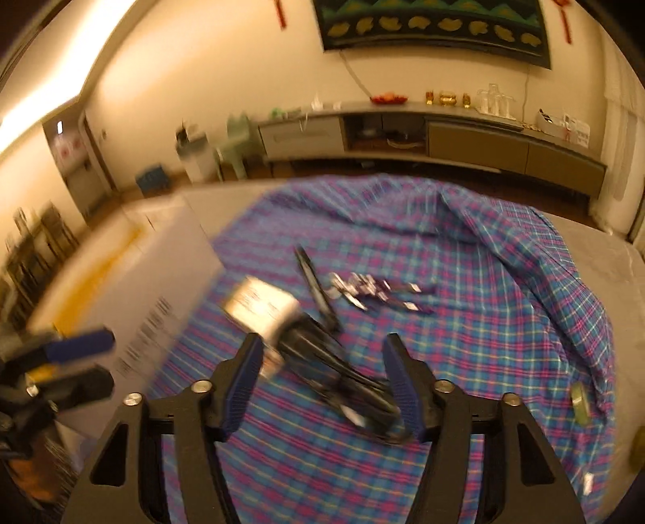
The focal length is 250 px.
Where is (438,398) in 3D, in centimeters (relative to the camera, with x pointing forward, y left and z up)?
(6.7, -3.8, -4.1)

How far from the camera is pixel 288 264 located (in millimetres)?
317

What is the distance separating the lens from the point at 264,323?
0.229 m

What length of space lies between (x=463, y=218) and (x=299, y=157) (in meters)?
1.489

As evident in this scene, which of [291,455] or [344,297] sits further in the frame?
[344,297]

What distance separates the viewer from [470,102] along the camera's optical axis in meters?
1.034

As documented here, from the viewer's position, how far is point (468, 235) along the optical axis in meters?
0.268

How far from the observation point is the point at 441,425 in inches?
2.20

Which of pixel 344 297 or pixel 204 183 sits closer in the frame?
pixel 344 297

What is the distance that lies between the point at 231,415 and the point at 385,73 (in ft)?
5.671

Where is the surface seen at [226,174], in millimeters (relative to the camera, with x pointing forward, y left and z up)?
(2021, 877, 902)

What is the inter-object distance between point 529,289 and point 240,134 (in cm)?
215.9

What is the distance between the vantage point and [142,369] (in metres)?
0.210

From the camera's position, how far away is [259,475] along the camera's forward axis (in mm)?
147

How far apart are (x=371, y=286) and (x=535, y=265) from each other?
0.603 ft

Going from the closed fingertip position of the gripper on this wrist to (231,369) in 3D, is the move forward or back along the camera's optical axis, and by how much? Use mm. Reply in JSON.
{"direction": "back", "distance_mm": 46}

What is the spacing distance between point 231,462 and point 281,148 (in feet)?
5.585

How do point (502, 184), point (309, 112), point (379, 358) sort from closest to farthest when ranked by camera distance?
point (379, 358) < point (502, 184) < point (309, 112)

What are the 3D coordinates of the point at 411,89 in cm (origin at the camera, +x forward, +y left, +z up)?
(115.0, -55.4, 114.1)

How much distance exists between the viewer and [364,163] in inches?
60.03

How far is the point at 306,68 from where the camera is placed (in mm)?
1266

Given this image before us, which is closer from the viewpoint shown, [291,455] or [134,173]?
[291,455]

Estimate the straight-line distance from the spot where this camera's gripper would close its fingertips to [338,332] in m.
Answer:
0.105

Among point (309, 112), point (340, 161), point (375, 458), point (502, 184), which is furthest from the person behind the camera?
point (340, 161)

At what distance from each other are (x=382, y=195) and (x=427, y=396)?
368mm

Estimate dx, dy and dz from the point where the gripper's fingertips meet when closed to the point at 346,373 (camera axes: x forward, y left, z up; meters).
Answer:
(0.053, -0.018, -0.042)

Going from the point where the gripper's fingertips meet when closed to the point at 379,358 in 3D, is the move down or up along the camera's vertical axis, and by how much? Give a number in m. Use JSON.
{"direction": "down", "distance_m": 0.039}
